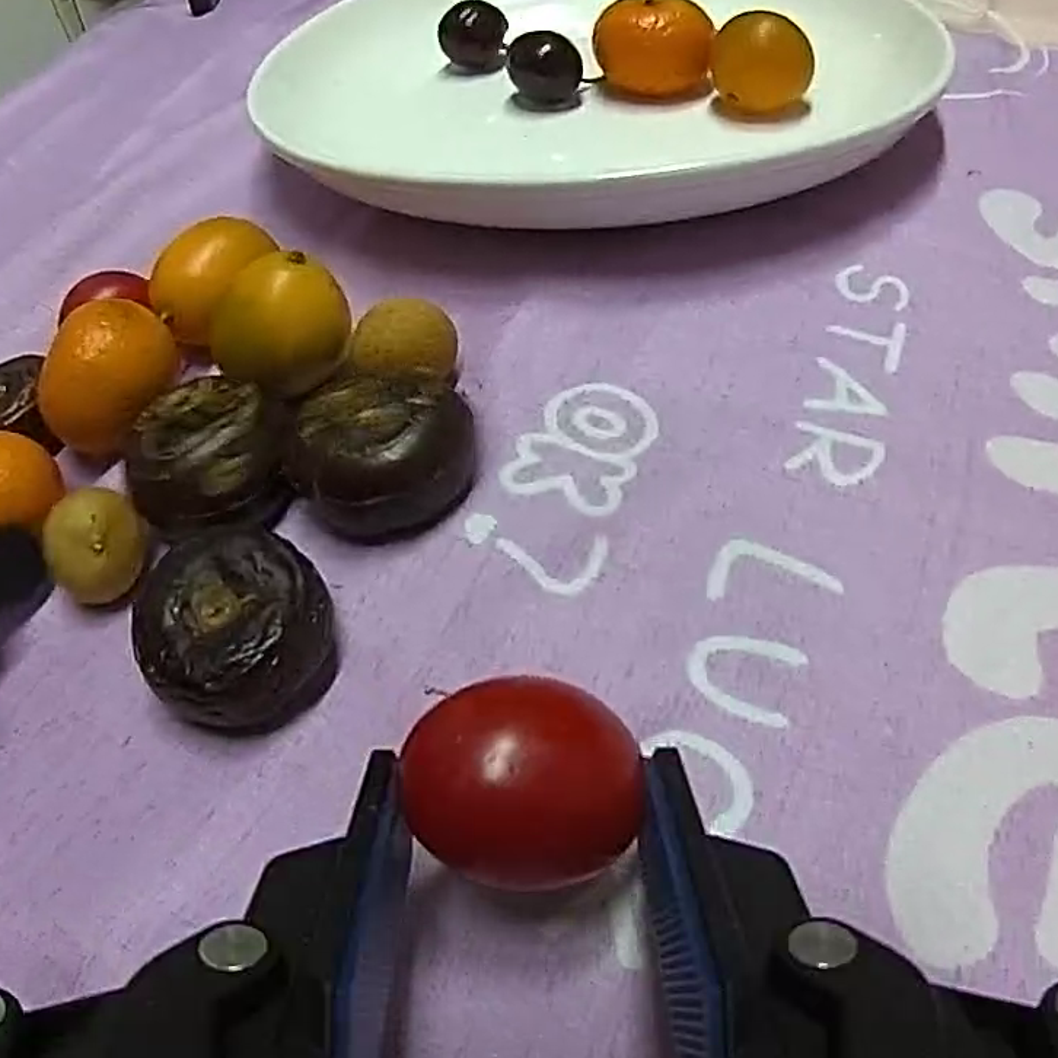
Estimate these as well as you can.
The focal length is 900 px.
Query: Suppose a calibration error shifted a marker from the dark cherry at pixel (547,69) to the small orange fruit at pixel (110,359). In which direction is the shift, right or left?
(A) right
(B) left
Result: B
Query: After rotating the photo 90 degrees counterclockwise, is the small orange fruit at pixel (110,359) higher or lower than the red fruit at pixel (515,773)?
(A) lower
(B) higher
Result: A
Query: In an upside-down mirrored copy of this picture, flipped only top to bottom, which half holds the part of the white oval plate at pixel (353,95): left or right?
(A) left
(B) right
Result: A
